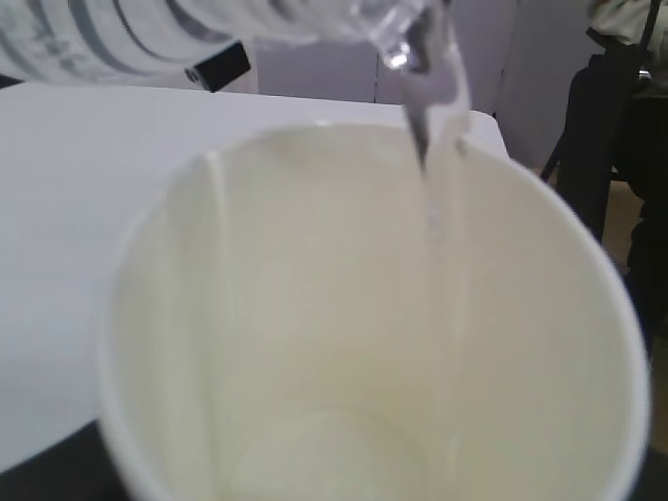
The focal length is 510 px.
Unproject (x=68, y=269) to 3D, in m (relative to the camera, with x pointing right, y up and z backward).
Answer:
(-0.173, -0.024, -0.336)

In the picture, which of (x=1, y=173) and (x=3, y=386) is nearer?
(x=3, y=386)

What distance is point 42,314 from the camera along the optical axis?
0.30 meters

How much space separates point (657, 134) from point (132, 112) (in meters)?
0.99

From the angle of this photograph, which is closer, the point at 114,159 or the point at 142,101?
the point at 114,159

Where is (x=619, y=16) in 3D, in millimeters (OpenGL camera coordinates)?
(516, 393, -937)

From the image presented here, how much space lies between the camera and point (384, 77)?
1593mm

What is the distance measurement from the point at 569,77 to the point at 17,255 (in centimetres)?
157.7

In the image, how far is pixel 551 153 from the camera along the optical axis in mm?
1600

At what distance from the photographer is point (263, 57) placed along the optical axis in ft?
5.07

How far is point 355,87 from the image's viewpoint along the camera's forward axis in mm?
1612

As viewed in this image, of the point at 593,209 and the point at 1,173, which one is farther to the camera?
the point at 593,209

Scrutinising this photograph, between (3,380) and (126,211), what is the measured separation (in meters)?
0.16

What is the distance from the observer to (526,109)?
1660mm

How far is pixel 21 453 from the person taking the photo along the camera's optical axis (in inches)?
9.16

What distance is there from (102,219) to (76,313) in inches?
3.91

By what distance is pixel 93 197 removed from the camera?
40.7 centimetres

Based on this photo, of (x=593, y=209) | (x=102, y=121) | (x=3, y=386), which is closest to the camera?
(x=3, y=386)

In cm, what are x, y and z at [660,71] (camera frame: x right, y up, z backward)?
(58.7, 29.2, -93.3)

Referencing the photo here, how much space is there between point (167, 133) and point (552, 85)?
4.602ft

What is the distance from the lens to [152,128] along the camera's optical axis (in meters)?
0.51

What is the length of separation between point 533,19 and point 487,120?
115.3 cm

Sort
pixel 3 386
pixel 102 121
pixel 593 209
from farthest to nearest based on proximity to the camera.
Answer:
pixel 593 209, pixel 102 121, pixel 3 386
